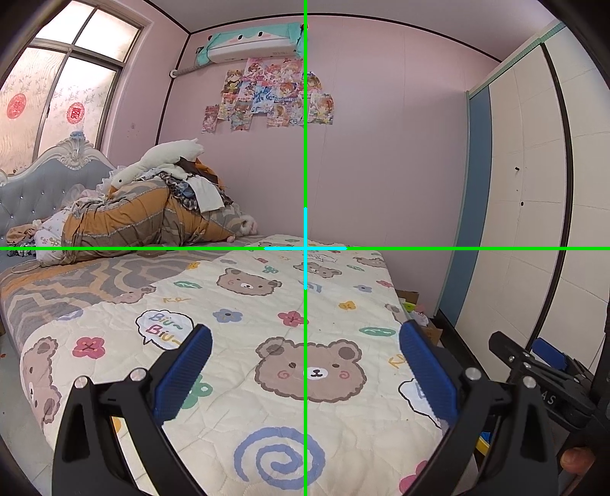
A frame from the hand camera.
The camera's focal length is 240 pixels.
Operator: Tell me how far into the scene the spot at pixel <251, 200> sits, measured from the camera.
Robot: 1.90 metres
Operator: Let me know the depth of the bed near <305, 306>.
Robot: 0.71 metres
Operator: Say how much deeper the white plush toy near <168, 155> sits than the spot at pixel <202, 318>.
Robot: 0.74 metres
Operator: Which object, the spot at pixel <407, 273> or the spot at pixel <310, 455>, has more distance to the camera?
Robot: the spot at pixel <407, 273>
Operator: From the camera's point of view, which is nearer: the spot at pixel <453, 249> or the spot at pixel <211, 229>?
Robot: the spot at pixel <211, 229>
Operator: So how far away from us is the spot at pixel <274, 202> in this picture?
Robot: 1.87 metres
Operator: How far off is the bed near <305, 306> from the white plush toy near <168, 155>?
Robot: 1.38 metres
